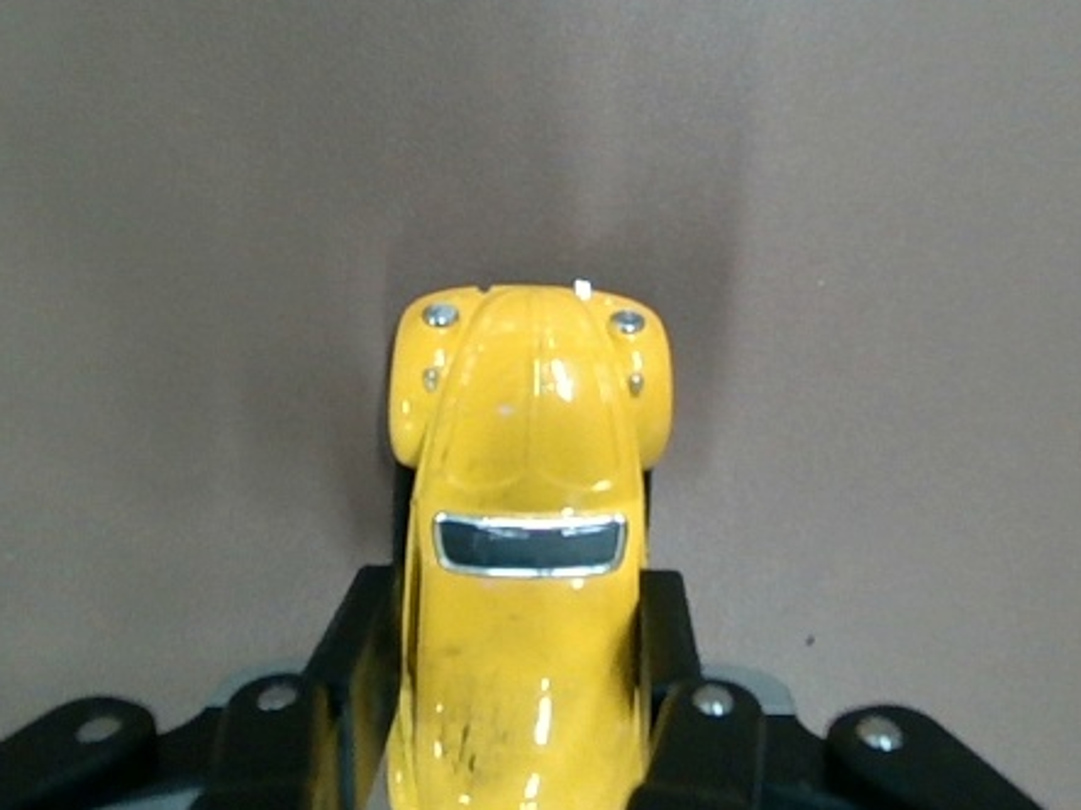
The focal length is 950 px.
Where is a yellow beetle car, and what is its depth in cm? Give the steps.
Pixel: (528, 391)
Edge pixels: (403, 570), (640, 570)
Size in the image = 640 − 403 = 237 px
Actual size ≈ 3.5 cm
Depth = focal length × actual size / size in the image = 950 × 3.5 / 237 = 14.0 cm
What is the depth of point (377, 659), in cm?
13.8
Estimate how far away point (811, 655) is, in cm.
18.1
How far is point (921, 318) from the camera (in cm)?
17.7
